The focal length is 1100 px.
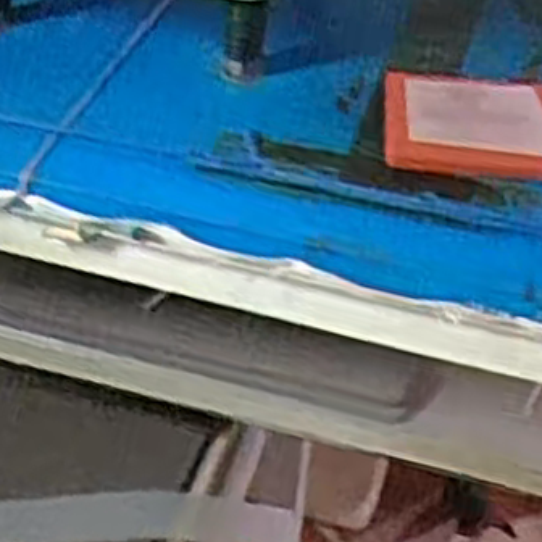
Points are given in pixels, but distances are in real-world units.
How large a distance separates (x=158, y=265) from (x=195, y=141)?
0.216 feet

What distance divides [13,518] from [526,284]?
31.7cm

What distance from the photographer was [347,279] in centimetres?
50.1

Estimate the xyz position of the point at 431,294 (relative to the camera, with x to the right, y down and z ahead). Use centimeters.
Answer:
(7.1, 1.0, 49.3)

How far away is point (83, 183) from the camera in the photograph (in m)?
0.522

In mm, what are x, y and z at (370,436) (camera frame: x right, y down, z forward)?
(53, 88, 607)

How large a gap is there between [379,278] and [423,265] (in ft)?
0.066

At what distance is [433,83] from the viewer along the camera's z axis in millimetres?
581

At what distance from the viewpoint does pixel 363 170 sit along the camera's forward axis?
0.537 meters

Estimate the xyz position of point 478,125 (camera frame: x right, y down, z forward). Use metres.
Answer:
(0.107, -0.075, 0.562)

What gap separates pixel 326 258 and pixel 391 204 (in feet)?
0.142

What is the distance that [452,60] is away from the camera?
60.5 centimetres

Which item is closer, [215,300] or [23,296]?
[215,300]

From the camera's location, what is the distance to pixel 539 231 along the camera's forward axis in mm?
507

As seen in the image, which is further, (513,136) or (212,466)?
(212,466)

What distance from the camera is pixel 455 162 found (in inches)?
21.23

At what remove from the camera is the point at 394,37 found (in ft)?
1.938

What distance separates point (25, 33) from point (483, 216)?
10.52 inches

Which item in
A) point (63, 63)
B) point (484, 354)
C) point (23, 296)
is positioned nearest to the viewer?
point (484, 354)

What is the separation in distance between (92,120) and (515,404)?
0.858 ft

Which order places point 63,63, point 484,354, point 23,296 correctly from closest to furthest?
1. point 484,354
2. point 63,63
3. point 23,296

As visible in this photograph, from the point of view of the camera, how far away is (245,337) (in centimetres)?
60.2

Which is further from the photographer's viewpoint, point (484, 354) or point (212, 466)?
point (212, 466)
